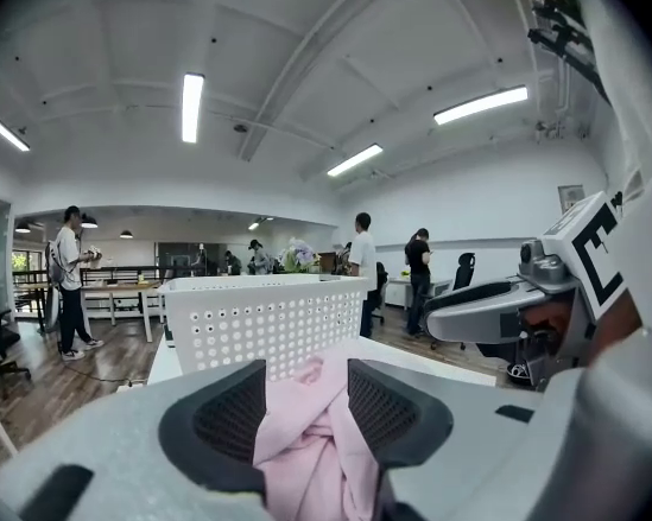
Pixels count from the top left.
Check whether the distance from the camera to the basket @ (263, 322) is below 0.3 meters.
yes
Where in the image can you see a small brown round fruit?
I don't see the small brown round fruit anywhere in the frame.
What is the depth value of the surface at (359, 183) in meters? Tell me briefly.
The camera is 4.66 meters from the surface at (359, 183).
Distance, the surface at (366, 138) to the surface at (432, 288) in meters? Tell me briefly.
~2.92 meters
